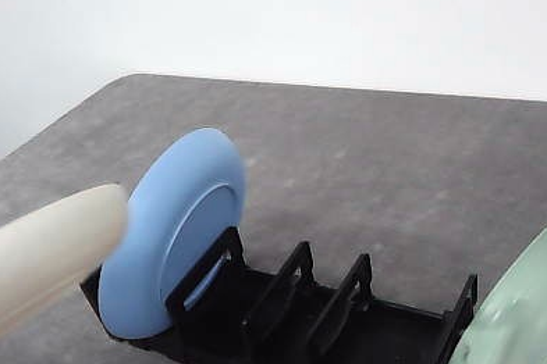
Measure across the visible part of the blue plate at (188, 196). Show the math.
True size ≈ 18.7 cm
Edges: (105, 328), (230, 140)
Size in pixels = √((230 - 105)² + (328 - 140)²) = 226 px
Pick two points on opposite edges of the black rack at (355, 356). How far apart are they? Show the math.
True size ≈ 22.7 cm
Edges: (189, 273), (445, 362)
Size in pixels = √((445 - 189)² + (362 - 273)²) = 271 px
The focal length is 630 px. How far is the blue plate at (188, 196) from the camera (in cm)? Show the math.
Distance = focal length × true size / size in pixels = 630 × 18.7 / 226 = 52.1 cm
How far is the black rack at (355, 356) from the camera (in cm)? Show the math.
Distance = focal length × true size / size in pixels = 630 × 22.7 / 271 = 52.8 cm
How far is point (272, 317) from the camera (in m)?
0.547
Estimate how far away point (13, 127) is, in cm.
151.6
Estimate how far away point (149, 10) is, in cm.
101.4
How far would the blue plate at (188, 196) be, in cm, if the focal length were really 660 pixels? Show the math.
Distance = focal length × true size / size in pixels = 660 × 18.7 / 226 = 54.6 cm
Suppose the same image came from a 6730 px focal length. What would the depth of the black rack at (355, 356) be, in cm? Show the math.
Distance = focal length × true size / size in pixels = 6730 × 22.7 / 271 = 563.7 cm
